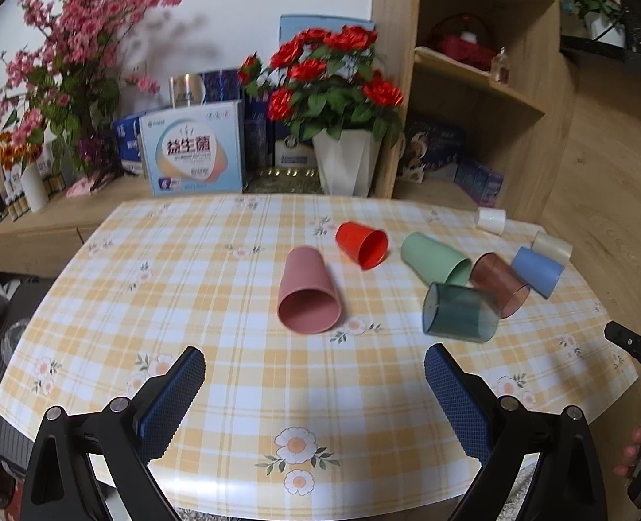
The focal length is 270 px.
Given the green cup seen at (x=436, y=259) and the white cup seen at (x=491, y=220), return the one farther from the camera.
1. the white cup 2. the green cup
1
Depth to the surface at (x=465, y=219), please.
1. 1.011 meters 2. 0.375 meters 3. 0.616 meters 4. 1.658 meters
3
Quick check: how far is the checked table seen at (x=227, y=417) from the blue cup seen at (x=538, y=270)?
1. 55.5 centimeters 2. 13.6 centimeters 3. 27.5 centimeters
1
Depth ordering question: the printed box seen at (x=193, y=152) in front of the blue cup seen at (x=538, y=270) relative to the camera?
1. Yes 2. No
2
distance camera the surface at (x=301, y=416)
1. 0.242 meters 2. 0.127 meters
1
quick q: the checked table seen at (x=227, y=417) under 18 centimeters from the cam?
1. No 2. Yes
1
